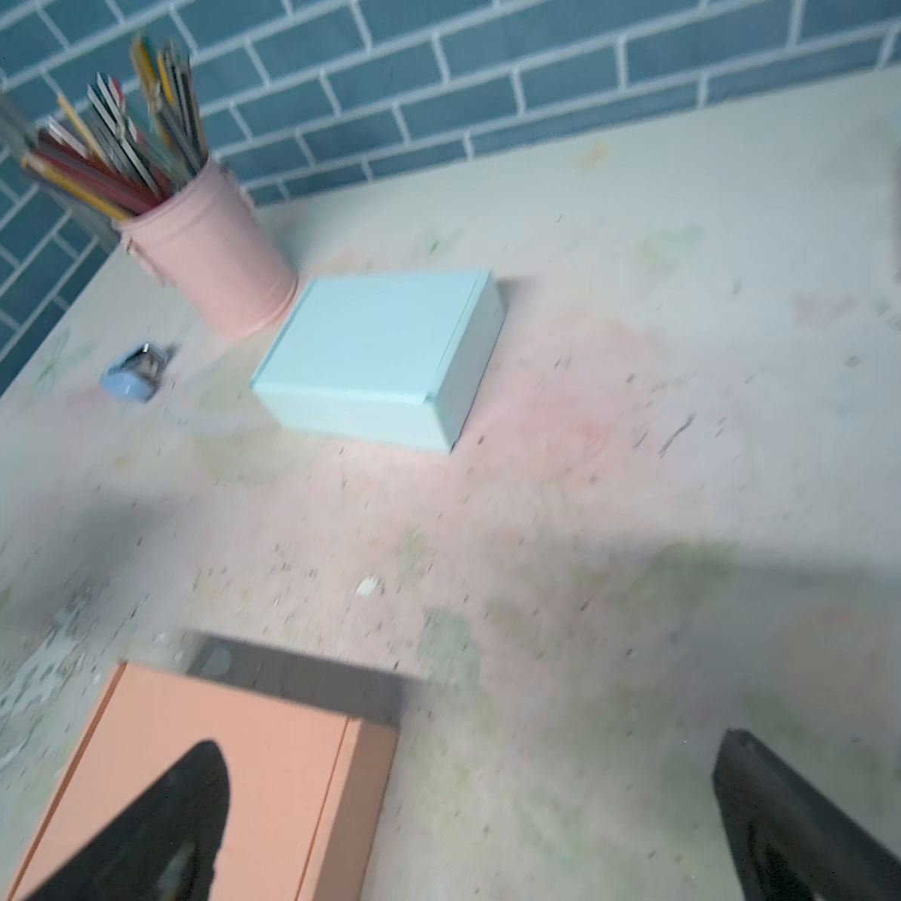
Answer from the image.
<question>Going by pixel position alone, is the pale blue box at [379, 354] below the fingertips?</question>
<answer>No.</answer>
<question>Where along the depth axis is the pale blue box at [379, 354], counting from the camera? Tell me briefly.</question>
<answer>Approximately 325 millimeters.</answer>
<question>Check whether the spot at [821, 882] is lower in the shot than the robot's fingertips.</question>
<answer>Yes.</answer>
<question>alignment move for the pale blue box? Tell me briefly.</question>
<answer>I'd say 50 millimeters to the left and 3 millimeters up.</answer>
